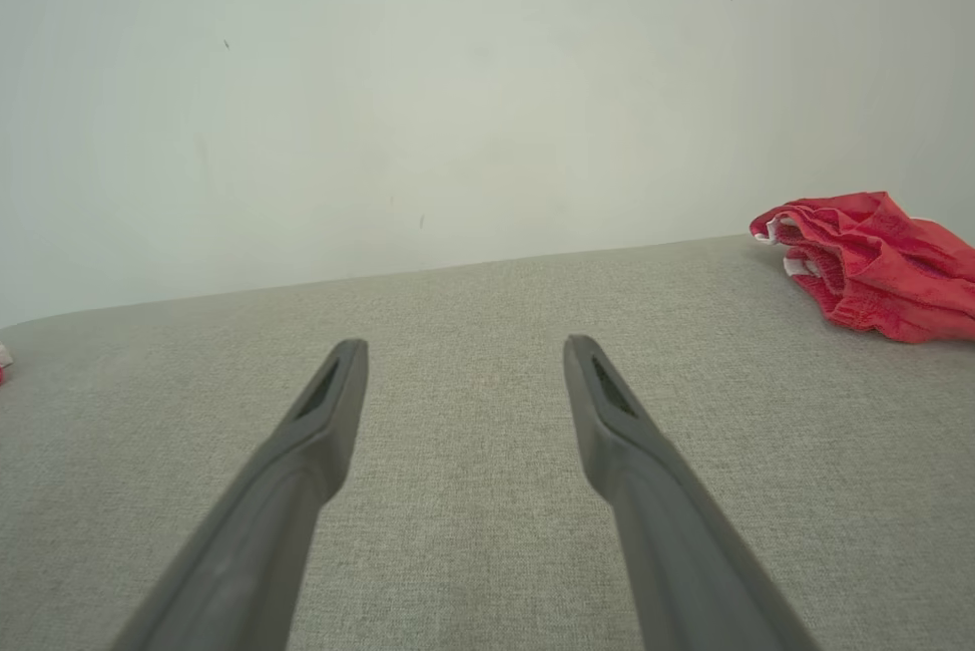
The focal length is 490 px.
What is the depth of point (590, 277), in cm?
40.6
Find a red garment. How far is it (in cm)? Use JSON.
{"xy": [903, 276], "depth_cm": 26.1}
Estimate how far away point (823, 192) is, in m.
0.576
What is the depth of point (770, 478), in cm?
21.4
